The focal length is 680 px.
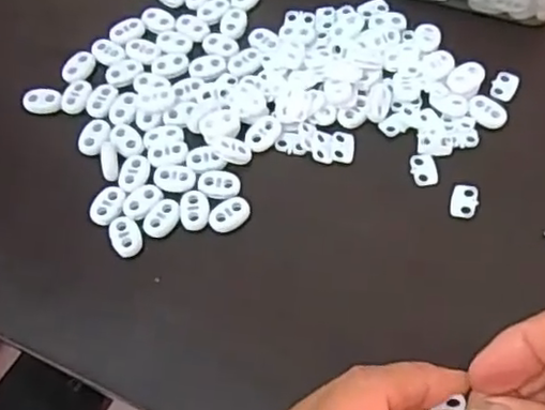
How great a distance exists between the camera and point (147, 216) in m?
0.35

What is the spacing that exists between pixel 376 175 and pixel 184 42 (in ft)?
0.47

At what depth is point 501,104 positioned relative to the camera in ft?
1.25

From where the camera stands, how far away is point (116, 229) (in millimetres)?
349

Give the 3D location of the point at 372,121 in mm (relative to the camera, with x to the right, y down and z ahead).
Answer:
(55, -46, 378)

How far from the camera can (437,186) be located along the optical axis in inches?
14.17

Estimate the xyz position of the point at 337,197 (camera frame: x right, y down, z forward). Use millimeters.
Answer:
(34, -4, 357)

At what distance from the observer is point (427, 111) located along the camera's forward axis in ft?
1.24

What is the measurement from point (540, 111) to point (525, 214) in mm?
68

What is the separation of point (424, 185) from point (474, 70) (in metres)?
0.08

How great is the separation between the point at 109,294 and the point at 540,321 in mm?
202

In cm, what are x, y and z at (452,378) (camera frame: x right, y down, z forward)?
(6.3, 6.1, 24.0)

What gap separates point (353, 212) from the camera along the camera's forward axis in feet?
1.15

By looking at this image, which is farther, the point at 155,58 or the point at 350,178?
the point at 155,58

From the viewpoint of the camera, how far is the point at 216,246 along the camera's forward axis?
1.131 ft

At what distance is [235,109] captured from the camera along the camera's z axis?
1.234ft

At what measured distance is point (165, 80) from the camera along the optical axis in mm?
393

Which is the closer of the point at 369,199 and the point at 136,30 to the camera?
the point at 369,199

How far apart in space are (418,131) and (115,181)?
16.7cm

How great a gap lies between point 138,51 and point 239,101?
0.07 meters

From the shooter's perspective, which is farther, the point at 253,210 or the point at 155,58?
the point at 155,58
